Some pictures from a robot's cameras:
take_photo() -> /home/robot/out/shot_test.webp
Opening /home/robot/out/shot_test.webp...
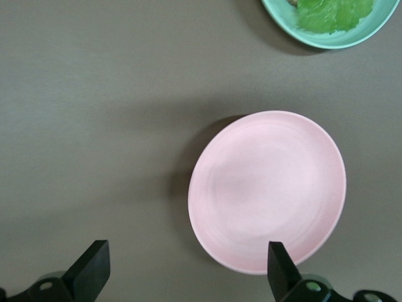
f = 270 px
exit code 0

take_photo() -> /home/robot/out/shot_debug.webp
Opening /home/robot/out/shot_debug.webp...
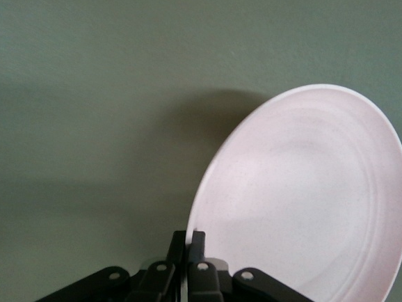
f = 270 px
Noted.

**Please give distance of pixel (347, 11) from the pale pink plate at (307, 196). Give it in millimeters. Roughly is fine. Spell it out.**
one hundred seventy-three millimetres

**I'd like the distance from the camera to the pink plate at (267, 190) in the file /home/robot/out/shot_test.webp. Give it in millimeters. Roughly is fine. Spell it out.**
three hundred thirty-seven millimetres

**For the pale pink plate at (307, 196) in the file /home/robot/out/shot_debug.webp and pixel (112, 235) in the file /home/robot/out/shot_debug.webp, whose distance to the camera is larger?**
pixel (112, 235) in the file /home/robot/out/shot_debug.webp

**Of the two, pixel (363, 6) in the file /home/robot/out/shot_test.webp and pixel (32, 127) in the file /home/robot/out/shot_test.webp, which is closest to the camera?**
pixel (32, 127) in the file /home/robot/out/shot_test.webp

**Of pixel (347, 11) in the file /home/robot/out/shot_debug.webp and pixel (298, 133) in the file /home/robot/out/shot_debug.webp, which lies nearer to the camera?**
pixel (298, 133) in the file /home/robot/out/shot_debug.webp

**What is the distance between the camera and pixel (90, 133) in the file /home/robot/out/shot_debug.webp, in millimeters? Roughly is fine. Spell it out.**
two hundred thirty millimetres

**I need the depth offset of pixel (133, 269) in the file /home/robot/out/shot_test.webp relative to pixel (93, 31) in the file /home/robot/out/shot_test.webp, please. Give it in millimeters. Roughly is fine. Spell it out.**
forty-six millimetres

